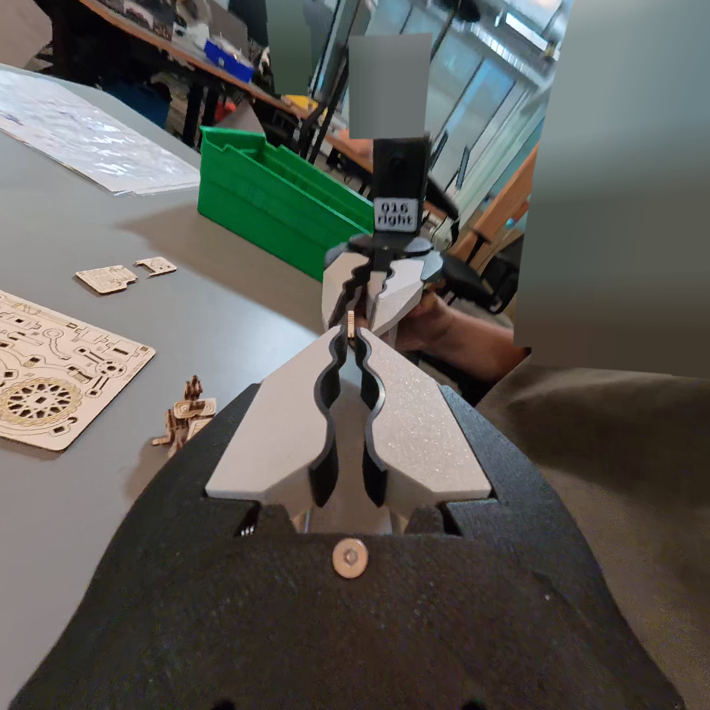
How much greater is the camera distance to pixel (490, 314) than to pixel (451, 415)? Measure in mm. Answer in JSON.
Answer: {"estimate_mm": 2260}
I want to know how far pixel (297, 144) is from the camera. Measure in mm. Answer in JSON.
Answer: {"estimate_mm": 3076}
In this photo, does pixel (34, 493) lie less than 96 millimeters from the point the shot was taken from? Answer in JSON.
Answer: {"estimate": false}
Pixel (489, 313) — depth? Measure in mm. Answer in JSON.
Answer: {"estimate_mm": 2250}
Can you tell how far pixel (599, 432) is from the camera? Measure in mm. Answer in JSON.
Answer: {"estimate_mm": 202}
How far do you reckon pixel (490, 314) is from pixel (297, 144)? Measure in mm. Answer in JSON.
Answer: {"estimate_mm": 2600}
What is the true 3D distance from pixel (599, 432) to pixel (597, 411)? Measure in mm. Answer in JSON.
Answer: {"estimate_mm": 16}
